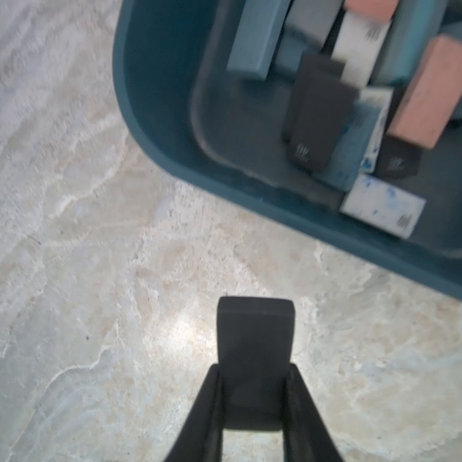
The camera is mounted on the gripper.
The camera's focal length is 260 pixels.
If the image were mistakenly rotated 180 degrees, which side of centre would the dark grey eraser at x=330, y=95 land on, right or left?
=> Left
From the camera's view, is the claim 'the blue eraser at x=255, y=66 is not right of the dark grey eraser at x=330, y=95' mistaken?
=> No
